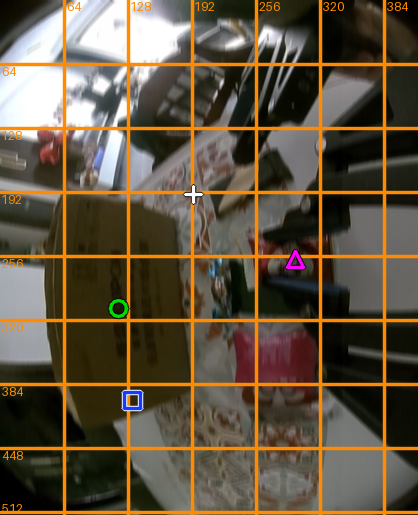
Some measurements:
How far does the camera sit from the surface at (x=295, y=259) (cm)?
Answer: 10.6 cm.
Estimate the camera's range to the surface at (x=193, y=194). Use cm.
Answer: 24.6 cm.
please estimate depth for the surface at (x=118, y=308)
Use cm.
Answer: 16.3 cm.
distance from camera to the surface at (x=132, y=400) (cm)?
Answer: 14.2 cm.
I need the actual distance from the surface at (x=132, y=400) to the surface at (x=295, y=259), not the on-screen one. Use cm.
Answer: 19.1 cm.
